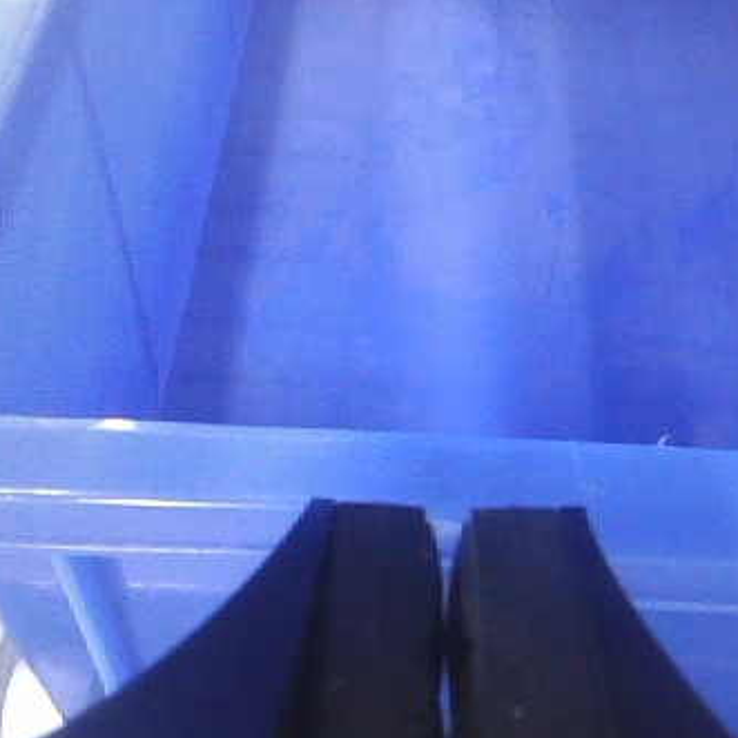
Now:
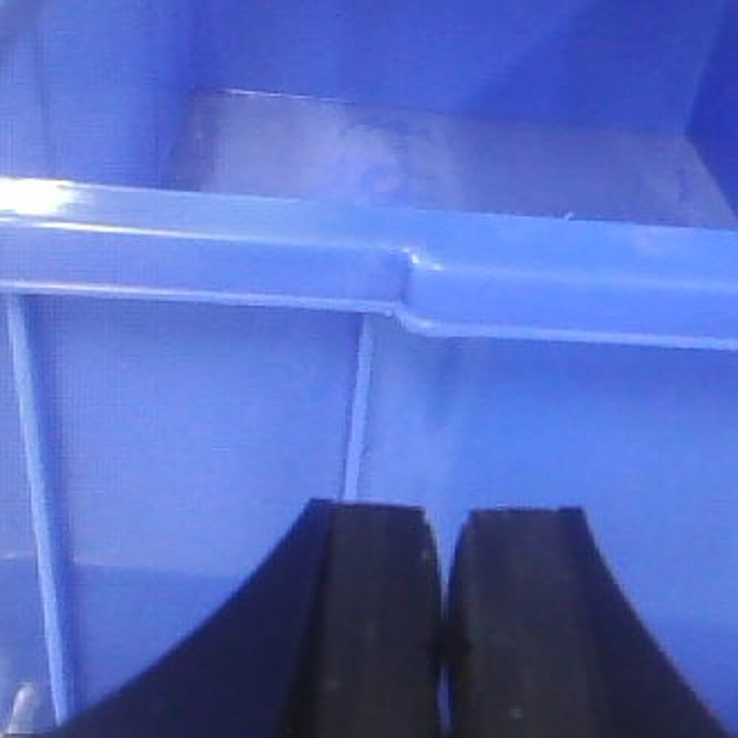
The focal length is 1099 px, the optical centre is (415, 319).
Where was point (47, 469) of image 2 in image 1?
[109, 620]
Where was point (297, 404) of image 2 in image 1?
hidden
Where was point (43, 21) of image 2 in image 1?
[86, 43]
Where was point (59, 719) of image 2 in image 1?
out of view
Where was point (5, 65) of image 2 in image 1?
[43, 140]
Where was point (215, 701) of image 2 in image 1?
on the gripper
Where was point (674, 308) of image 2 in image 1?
out of view
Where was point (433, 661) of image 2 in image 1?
on the gripper
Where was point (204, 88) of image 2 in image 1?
out of view
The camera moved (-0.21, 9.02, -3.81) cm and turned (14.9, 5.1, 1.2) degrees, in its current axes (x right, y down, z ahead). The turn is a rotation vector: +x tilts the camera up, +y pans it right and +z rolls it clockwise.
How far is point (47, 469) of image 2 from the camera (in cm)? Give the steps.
Match in image 1: (109, 620)
Lens distortion: small
Without the rotation = (109, 620) rotated by (-14.9, -5.1, -1.2) degrees = (-33, 984)
Disparity in y = 984 − 469 = 515 px
Pixels from centre = 984 − 319 = 665 px
Depth = (focal length × move down − pixels from centre × move ahead) / disparity = (1099 × 9.02 − 665 × (-3.81)) / 515 = (9912.98 − (-2533.65)) / 515 = 12446.63 / 515 = 24.2 cm
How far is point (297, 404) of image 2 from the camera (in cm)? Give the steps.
Match in image 1: hidden, so can't triangulate
Depth by eye ≈ 23.6 cm
